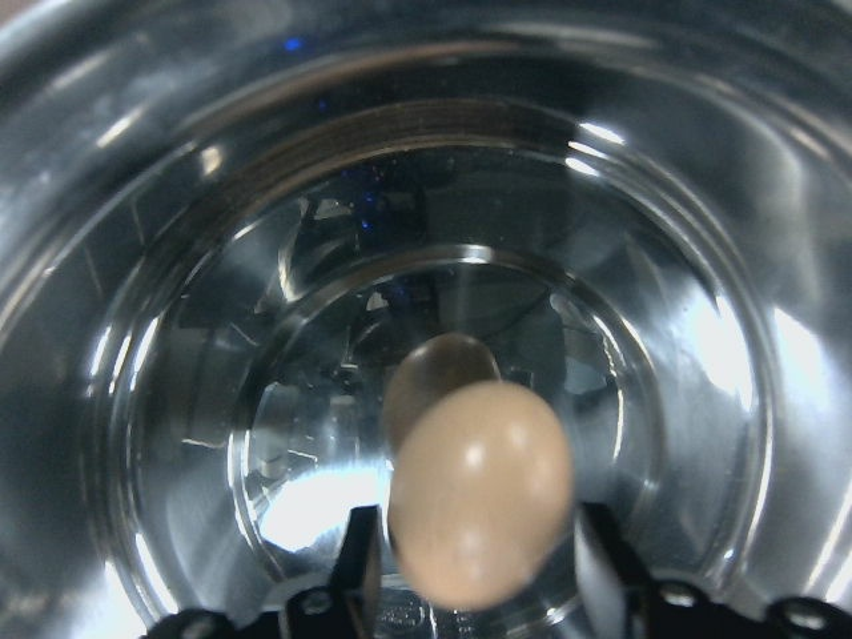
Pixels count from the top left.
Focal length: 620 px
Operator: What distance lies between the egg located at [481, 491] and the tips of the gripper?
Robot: About 0.033 m
